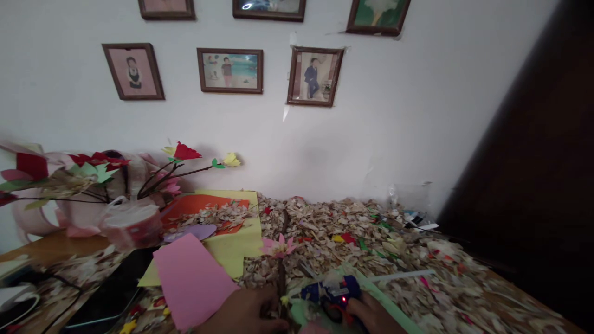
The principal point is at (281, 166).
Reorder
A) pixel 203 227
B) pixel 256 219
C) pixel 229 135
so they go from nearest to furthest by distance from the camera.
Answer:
pixel 203 227
pixel 256 219
pixel 229 135

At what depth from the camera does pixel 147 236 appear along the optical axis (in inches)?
14.73

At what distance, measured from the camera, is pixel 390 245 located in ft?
1.335

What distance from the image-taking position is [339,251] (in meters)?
0.411

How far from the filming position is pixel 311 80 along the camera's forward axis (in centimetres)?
46.2

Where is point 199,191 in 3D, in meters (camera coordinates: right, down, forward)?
(-0.346, 0.139, 0.621)

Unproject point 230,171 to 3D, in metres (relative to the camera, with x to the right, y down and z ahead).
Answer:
(-0.208, 0.024, 0.599)

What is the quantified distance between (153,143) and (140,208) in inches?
14.60

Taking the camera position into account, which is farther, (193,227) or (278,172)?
(278,172)

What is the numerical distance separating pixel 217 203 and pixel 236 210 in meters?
0.090

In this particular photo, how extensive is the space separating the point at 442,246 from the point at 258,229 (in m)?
0.534

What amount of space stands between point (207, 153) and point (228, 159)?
114mm

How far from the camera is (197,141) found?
1.854ft

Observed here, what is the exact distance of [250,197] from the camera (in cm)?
59.8

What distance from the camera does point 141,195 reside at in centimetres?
44.8

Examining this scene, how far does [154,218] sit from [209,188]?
248 mm

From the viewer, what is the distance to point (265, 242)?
0.398 meters

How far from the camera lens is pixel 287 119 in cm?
52.0

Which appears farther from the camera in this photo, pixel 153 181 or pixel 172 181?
pixel 172 181

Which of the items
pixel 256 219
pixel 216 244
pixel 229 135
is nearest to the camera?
pixel 216 244

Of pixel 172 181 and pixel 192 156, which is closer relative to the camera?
pixel 192 156

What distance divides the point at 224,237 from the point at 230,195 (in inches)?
9.43

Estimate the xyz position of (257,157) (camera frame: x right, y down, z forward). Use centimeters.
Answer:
(-9.4, -4.6, 57.6)
